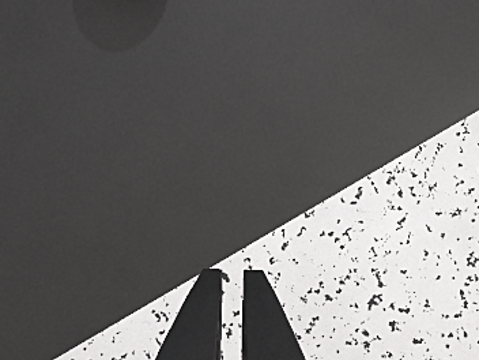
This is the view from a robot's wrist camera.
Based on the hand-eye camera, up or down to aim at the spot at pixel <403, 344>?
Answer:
down
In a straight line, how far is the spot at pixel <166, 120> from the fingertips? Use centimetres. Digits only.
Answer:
16.6
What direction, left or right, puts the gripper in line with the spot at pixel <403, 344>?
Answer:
right
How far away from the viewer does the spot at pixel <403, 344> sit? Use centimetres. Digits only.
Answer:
24.9
